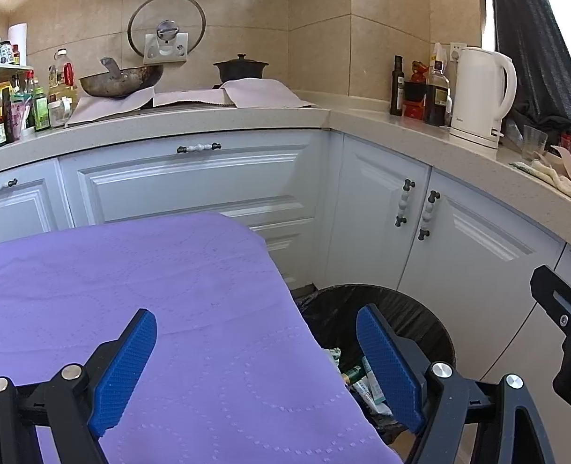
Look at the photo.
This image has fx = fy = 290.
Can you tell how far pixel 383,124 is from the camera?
62.9 centimeters.
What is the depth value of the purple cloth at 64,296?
28.7 centimeters.
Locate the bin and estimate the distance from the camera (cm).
416,320, 42.7 centimeters
